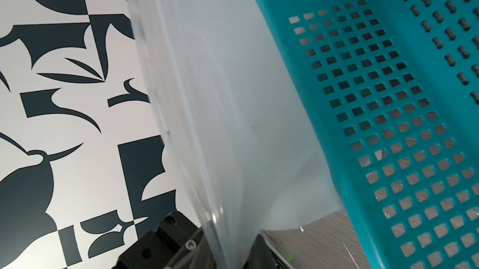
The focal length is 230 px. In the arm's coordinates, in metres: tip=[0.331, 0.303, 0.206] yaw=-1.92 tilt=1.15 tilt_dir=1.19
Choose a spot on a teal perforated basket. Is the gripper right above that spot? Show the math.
Teal perforated basket: pixel (421, 14)
Spot straight below the gripper: (473, 145)
Offset right in the image ≈ -0.063 m
Offset up in the image ≈ 0.078 m
Image right, in the arm's axes = (cos(yaw), sin(yaw)) = (cos(-1.92), sin(-1.92)) = (-0.342, -0.940)
Image up, in the arm's axes = (-sin(yaw), cos(yaw)) = (0.940, -0.342)
Move = offset right · image right + offset up · image up = -0.063 · (-0.342, -0.940) + 0.078 · (0.940, -0.342) = (0.095, 0.033) m
Target = tip + move = (0.331, 0.303) + (0.095, 0.033) = (0.426, 0.336) m
Length of the move = √(0.095² + 0.033²) = 0.101 m
Lined up (within 0.02 m)? 0.101 ≥ 0.02, so no
